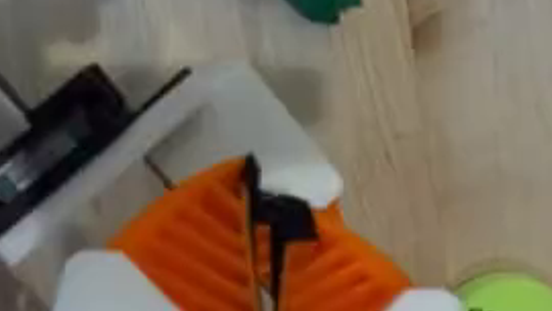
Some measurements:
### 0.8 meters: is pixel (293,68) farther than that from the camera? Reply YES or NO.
NO

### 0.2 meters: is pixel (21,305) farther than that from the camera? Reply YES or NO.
YES

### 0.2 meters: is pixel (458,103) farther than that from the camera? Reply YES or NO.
YES

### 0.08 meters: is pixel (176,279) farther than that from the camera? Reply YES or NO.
YES

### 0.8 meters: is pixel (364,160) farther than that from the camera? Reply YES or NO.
NO

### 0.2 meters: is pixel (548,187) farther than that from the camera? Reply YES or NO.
YES

